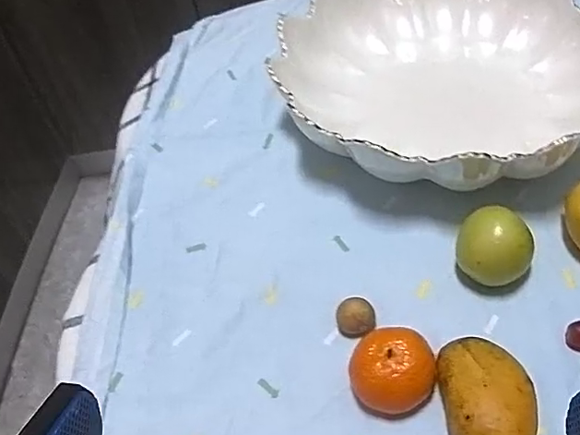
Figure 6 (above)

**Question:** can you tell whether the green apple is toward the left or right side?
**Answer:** right

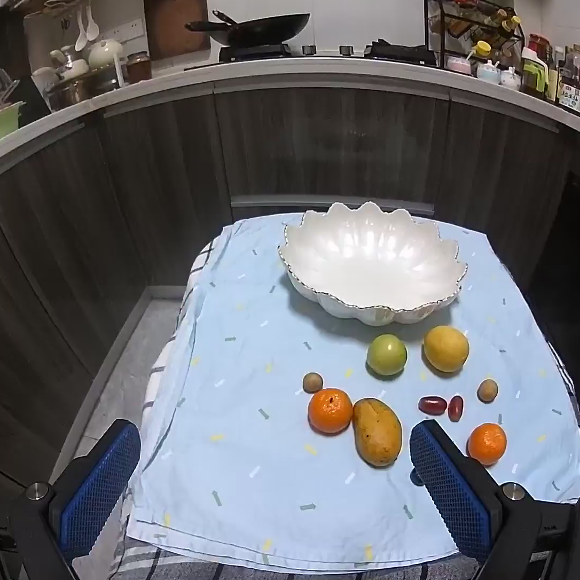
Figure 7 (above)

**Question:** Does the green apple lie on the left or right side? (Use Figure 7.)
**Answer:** right

